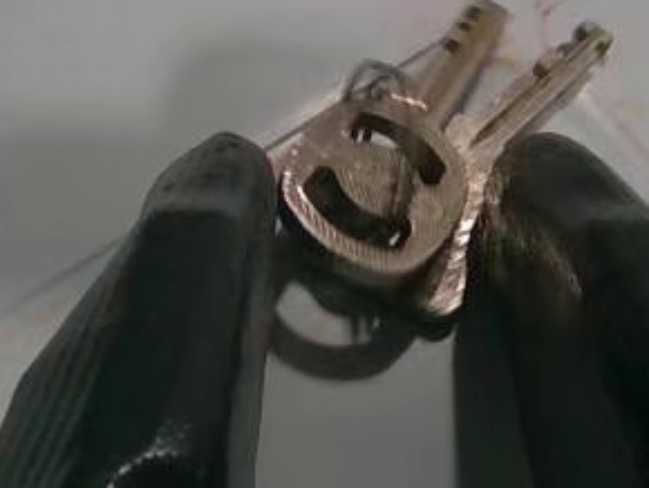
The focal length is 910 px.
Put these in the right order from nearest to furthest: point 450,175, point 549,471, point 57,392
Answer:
1. point 57,392
2. point 549,471
3. point 450,175

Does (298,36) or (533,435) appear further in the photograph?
(298,36)

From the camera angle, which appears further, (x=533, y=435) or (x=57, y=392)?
(x=533, y=435)

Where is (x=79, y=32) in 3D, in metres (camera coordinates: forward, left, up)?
(0.126, 0.035, 0.030)

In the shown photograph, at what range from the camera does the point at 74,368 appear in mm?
70

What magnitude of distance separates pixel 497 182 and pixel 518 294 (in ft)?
0.06

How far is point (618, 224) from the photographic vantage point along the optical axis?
0.08m

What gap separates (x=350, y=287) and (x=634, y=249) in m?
0.04

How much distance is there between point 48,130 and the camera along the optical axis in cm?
11.6

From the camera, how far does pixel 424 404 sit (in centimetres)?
10.0

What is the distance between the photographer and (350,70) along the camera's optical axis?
4.91 inches

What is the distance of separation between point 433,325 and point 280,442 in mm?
23

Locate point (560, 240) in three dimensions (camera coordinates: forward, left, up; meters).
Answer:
(0.086, -0.022, 0.001)

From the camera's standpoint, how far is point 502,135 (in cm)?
12.3

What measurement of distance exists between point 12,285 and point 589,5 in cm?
9.2

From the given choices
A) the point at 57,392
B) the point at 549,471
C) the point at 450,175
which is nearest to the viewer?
the point at 57,392

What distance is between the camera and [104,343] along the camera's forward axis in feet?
0.23

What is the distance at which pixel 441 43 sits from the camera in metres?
0.13

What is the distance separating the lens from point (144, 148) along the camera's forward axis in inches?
4.53

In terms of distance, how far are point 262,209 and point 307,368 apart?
0.061 ft

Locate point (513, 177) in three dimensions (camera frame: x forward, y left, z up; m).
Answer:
(0.104, -0.021, 0.008)

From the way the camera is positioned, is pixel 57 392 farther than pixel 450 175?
No
